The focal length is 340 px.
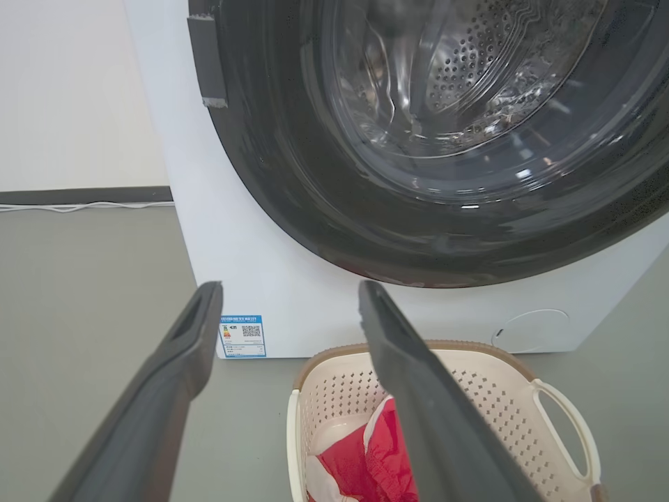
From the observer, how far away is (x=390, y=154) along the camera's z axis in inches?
14.27

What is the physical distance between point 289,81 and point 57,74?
0.81 meters

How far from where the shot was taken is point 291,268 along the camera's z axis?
0.42 m

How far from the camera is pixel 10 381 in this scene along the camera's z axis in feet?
1.64

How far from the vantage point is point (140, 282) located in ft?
2.23

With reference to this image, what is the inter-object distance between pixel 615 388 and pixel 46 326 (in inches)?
39.35

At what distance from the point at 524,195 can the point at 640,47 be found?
0.515 ft

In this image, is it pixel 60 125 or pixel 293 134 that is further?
pixel 60 125

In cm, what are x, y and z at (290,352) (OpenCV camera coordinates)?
(-7.0, 15.8, 53.3)

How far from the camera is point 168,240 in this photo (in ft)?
2.60

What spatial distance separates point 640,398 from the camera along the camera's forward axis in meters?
0.57

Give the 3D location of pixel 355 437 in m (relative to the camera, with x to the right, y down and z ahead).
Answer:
(0.026, 0.244, 0.456)

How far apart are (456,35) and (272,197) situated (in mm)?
232

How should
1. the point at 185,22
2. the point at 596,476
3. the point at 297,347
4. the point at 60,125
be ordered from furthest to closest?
the point at 60,125 > the point at 297,347 > the point at 596,476 > the point at 185,22

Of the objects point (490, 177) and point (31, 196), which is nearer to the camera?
point (490, 177)

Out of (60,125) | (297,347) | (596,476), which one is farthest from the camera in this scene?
(60,125)

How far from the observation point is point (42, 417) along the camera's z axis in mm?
461

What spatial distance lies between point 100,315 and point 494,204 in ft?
2.25

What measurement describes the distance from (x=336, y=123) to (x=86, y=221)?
0.86 meters

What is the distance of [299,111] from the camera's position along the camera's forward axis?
0.30 meters

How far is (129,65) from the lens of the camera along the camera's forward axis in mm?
718

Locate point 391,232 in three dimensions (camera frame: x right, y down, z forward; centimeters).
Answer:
(5.9, -2.0, 36.7)

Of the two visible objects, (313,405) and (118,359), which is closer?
(313,405)
